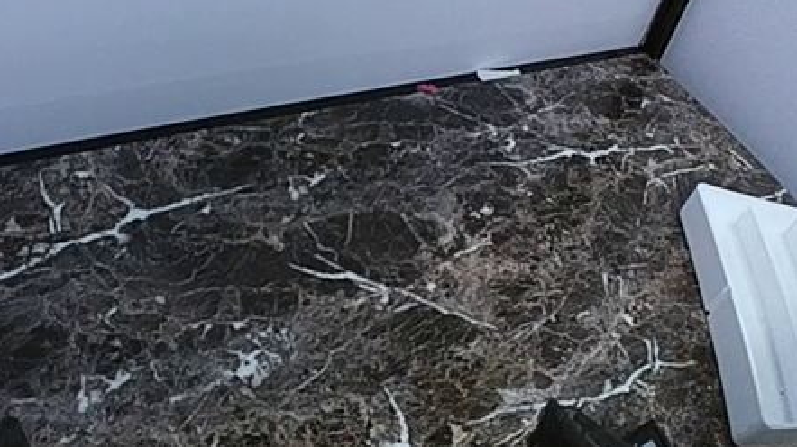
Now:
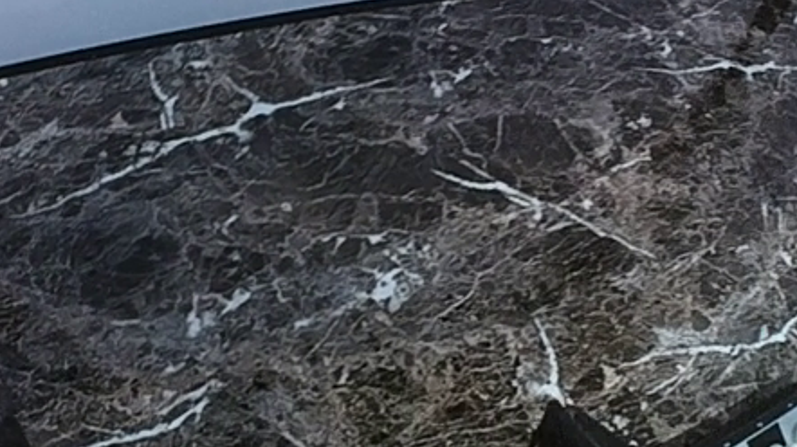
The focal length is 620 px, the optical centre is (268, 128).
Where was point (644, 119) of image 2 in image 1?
[487, 209]
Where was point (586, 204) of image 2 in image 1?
[430, 287]
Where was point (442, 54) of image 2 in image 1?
[299, 161]
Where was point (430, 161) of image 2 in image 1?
[286, 256]
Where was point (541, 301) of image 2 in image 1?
[390, 372]
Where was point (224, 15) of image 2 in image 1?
[107, 128]
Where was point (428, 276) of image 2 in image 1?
[286, 355]
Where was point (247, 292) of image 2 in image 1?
[128, 373]
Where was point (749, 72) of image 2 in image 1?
[592, 158]
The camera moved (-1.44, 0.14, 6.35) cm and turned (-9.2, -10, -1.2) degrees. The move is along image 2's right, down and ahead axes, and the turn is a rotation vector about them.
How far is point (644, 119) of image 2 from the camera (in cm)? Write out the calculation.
Same point in image 1: (487, 209)
Lens distortion: too large to triangulate
Depth ~ 43.8 cm
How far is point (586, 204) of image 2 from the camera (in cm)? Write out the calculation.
Same point in image 1: (430, 287)
Lens distortion: too large to triangulate
Depth ~ 39.3 cm
